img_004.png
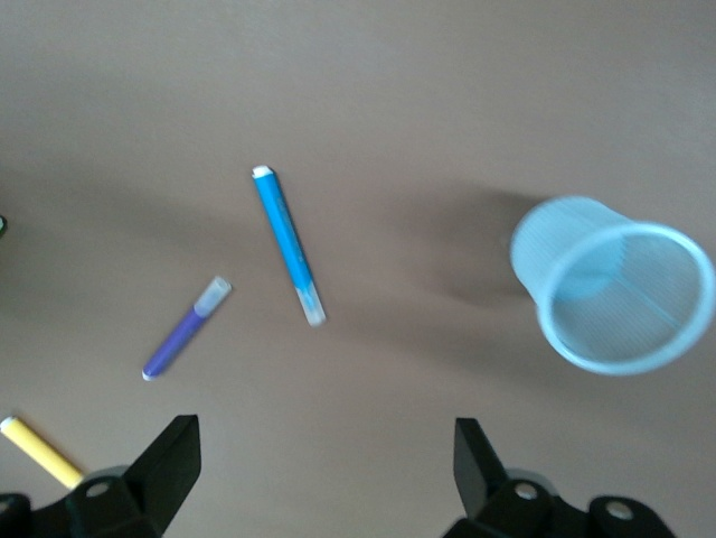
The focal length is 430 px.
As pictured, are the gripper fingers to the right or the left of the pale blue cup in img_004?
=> Left
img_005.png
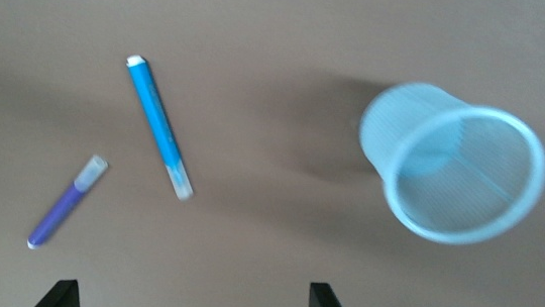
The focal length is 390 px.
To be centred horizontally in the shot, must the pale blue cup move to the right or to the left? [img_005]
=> Left
